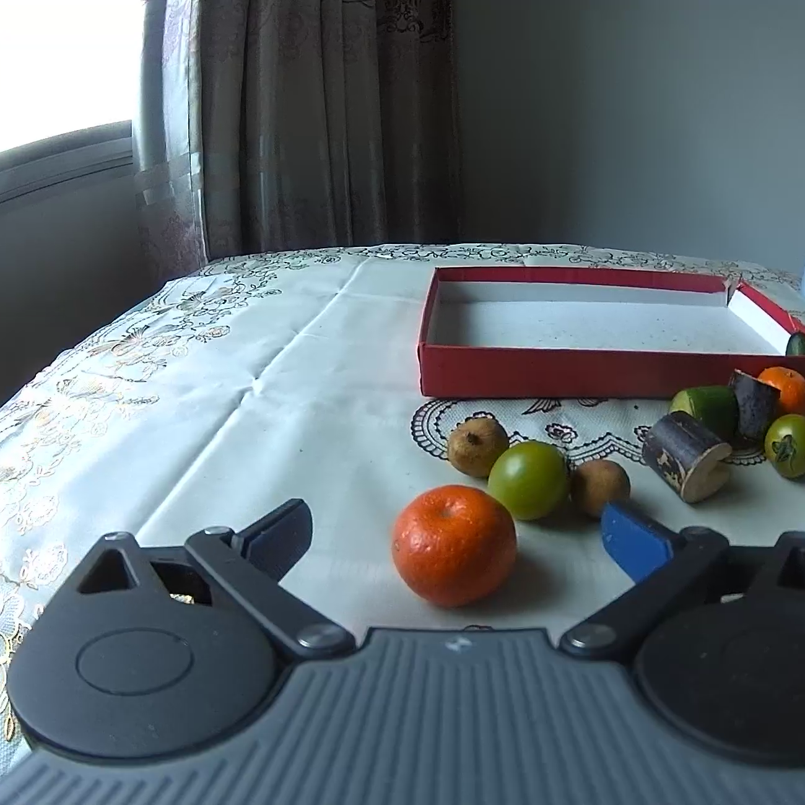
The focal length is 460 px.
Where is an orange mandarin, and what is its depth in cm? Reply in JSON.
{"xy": [454, 543], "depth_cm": 14.3}
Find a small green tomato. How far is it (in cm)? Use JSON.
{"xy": [792, 444], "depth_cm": 19.4}
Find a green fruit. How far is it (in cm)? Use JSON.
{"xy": [707, 401], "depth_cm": 22.1}
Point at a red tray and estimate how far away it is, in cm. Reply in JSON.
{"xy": [596, 370], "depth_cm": 26.5}
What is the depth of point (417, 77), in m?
1.029
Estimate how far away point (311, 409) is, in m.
0.271
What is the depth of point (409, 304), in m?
0.425
